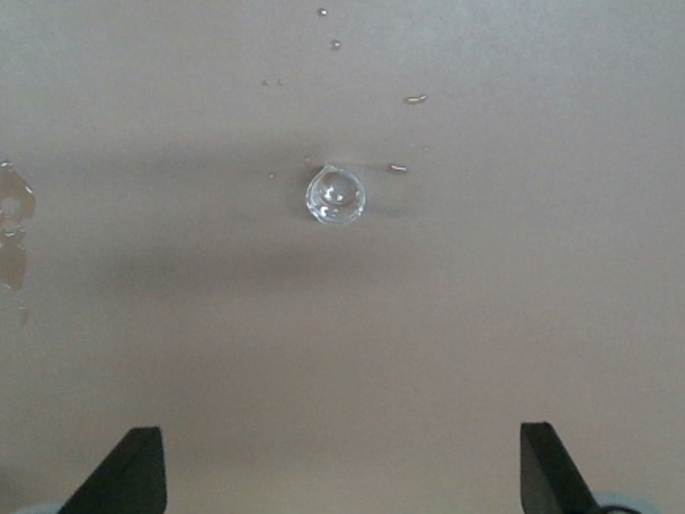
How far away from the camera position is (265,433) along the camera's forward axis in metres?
0.673

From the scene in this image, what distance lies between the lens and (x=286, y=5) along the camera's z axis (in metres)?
0.541

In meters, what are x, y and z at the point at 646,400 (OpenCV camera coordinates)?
(0.329, 0.155, 0.645)

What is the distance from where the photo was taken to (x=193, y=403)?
665mm

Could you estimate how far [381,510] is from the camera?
0.697m

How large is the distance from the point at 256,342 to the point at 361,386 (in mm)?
120

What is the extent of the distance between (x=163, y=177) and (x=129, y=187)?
3.5 centimetres

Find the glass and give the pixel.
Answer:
(336,193)

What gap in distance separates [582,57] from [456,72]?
0.119 meters

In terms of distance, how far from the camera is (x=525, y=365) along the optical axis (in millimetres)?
638

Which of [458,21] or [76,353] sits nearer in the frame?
[458,21]

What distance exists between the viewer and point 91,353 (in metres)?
0.652

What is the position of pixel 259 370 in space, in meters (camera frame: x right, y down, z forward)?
(-0.086, 0.118, 0.651)

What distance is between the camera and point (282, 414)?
0.666m

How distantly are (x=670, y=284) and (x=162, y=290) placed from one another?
20.46 inches

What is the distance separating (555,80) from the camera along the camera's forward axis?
1.807 feet
